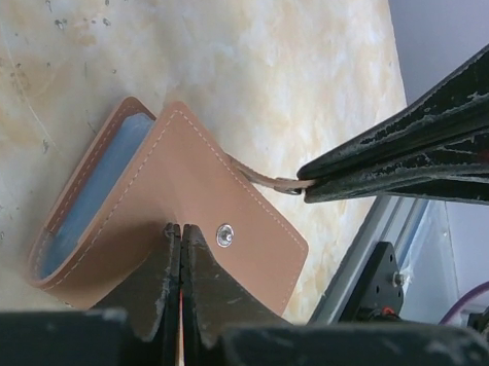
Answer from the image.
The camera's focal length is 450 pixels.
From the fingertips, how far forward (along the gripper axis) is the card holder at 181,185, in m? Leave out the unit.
0.013

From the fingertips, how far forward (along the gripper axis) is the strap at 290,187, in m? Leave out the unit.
0.016

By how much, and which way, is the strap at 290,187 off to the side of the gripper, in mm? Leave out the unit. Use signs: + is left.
-38

